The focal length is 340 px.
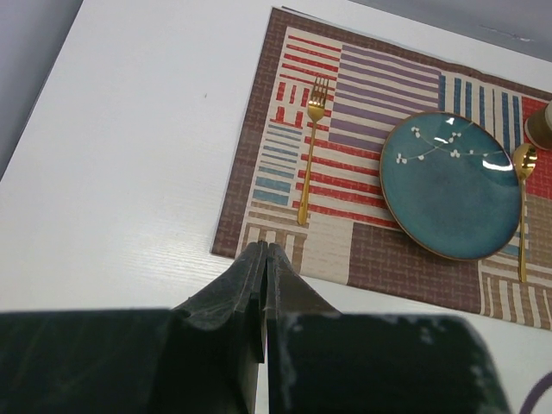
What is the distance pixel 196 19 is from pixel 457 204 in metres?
0.46

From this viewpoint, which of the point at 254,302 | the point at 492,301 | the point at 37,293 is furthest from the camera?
the point at 492,301

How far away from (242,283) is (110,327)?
0.207 ft

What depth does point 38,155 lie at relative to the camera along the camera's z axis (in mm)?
396

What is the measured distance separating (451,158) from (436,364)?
51.8 centimetres

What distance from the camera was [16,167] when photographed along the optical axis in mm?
388

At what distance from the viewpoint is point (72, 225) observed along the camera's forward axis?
381mm

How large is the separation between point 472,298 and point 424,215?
124 millimetres

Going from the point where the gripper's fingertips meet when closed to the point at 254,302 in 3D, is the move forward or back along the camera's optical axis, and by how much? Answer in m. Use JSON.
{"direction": "back", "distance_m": 0.059}

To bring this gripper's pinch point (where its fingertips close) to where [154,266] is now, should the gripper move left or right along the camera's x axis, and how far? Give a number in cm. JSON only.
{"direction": "left", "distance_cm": 13.8}

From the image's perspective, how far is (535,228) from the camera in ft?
1.60

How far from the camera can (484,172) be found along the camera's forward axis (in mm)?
483

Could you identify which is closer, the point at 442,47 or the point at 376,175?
the point at 376,175

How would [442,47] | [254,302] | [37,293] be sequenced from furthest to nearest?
[442,47]
[37,293]
[254,302]

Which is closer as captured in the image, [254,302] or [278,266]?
[254,302]

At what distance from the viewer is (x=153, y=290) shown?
377 mm

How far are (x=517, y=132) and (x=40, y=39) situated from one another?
704 mm

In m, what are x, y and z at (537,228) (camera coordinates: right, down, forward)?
(0.379, 0.026, 0.489)

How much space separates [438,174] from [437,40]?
25.2 centimetres

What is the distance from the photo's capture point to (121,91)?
436 mm

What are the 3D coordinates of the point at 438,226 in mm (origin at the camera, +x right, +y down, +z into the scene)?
(212, 22, 448)

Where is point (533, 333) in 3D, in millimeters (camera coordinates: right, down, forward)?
(336, 163, 441)

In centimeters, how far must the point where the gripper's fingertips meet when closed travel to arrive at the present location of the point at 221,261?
26.1

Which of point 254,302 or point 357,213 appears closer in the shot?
point 254,302

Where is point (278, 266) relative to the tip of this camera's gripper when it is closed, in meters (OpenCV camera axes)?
(0.004, 0.003, -0.038)

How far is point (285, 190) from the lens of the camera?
1.431ft

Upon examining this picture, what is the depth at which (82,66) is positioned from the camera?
1.432 ft
